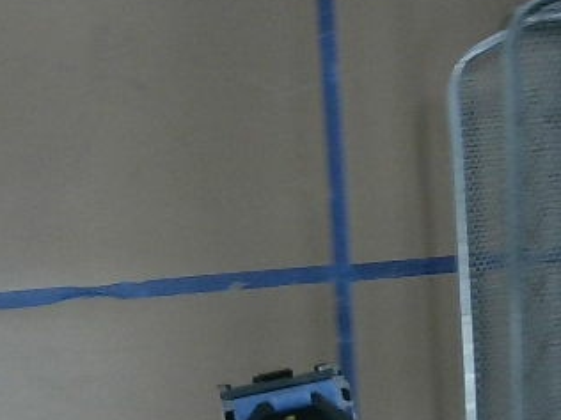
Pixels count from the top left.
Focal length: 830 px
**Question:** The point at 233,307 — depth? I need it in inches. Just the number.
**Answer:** 18.7

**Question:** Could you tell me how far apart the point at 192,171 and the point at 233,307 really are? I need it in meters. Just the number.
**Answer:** 0.082

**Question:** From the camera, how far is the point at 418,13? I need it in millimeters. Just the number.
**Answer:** 482

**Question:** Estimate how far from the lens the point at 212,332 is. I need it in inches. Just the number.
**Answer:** 18.7

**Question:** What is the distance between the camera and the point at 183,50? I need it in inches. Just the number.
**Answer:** 18.7

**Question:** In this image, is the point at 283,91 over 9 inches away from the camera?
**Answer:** yes

